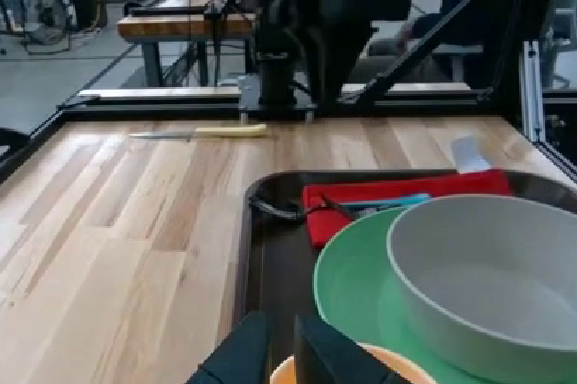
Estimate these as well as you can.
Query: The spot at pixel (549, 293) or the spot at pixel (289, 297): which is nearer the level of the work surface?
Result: the spot at pixel (289, 297)
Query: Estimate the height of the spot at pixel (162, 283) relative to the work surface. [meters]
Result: ~0.000 metres
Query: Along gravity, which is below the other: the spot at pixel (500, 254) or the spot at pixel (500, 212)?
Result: the spot at pixel (500, 254)
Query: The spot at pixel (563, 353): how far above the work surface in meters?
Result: ~0.071 metres
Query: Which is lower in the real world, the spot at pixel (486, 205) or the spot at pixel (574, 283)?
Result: the spot at pixel (574, 283)
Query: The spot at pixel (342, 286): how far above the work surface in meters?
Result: ~0.020 metres
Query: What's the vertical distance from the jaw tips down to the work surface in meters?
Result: ~0.192 metres
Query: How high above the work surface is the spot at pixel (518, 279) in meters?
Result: ~0.023 metres
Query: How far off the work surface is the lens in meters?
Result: ~0.273 metres
